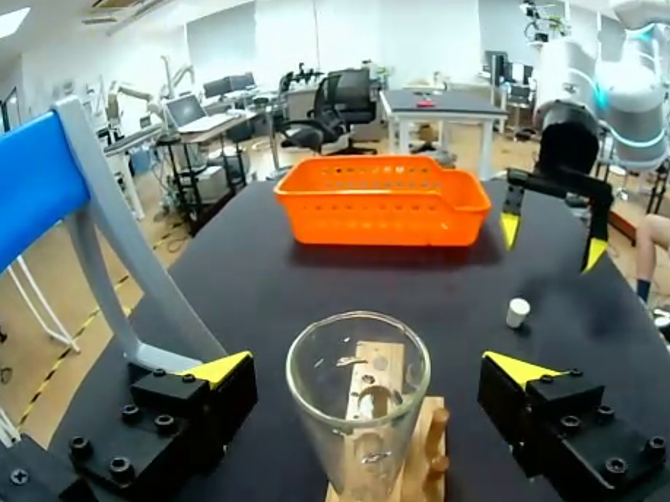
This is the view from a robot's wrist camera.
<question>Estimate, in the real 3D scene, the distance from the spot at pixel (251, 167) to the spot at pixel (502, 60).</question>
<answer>Straight line: 3.99 meters.</answer>
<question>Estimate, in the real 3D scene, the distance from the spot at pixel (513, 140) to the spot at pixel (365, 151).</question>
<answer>Straight line: 2.33 meters.</answer>
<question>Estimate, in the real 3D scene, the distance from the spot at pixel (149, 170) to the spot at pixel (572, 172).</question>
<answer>Straight line: 5.17 meters.</answer>
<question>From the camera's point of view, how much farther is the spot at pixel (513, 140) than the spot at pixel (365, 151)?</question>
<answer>0.63 meters more distance.</answer>
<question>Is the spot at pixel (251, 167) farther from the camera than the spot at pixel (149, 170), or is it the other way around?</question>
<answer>The spot at pixel (149, 170) sits farther back.</answer>
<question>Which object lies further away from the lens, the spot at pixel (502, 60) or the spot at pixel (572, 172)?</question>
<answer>The spot at pixel (502, 60).</answer>
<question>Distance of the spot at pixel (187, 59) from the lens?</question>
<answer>4.84 meters or so.</answer>
